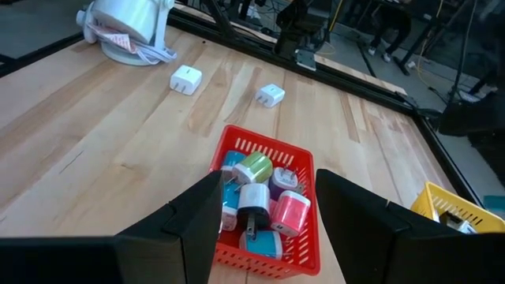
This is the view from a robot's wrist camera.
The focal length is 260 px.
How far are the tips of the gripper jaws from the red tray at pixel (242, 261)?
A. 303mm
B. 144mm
B.

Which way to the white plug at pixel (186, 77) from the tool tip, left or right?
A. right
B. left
B.

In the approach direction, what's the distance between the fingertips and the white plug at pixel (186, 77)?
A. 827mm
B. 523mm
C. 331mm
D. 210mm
C.

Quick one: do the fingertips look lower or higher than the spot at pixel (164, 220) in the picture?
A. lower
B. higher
B.

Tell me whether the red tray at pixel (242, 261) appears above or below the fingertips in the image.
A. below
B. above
A.

